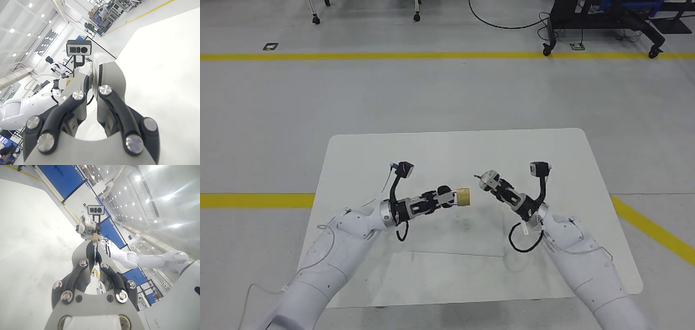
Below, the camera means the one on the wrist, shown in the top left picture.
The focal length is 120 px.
<question>Need to know the nearer one: the spot at x=58, y=45 or the spot at x=33, y=11. Reply in plain English.</question>
<answer>Looks like the spot at x=33, y=11.</answer>
<question>From where the camera sits, does the spot at x=83, y=30 lie nearer than the spot at x=145, y=27?</question>
<answer>No</answer>
<question>Compute the depth of the spot at x=2, y=18 in camera coordinates. Reply in plain English.</question>
<answer>The camera is 3.12 m from the spot at x=2, y=18.</answer>
<question>Kindly provide the distance between the spot at x=145, y=27 and the spot at x=33, y=11. Reply in plain English.</question>
<answer>It's about 5.33 m.</answer>
<question>Ranking the spot at x=29, y=66 and the spot at x=189, y=102 by distance from the camera, which comes out farther? Reply in plain English.</question>
<answer>The spot at x=29, y=66, by depth.</answer>
<question>If I drew a straight line from the spot at x=83, y=30 to the spot at x=58, y=45, how long would it be? Reply in plain English.</question>
<answer>Close to 1.61 m.</answer>
